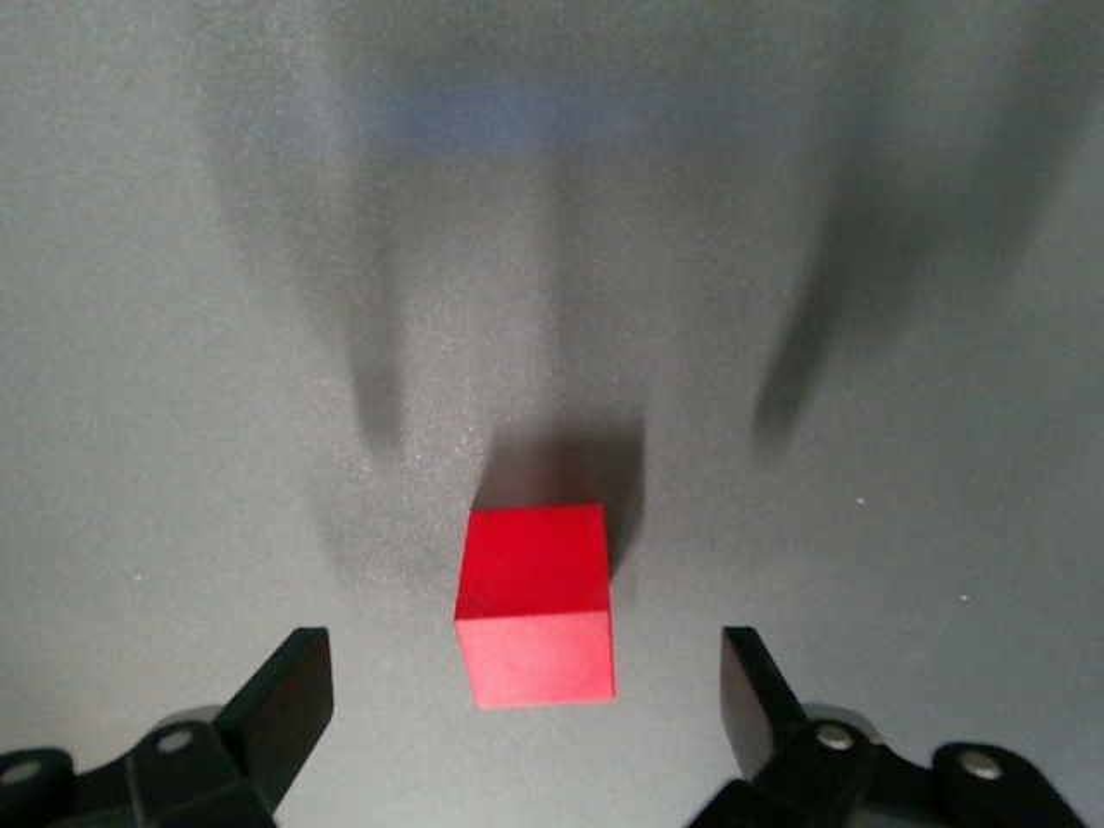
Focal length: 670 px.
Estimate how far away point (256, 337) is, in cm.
14.3
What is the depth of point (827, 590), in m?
0.191
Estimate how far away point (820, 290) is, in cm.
13.7
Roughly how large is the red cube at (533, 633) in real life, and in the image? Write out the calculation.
Physical size ≈ 4.7 cm
Edges: (526, 510), (538, 704)
Apparent size = √((538 - 526)² + (704 - 510)²) = 194 px
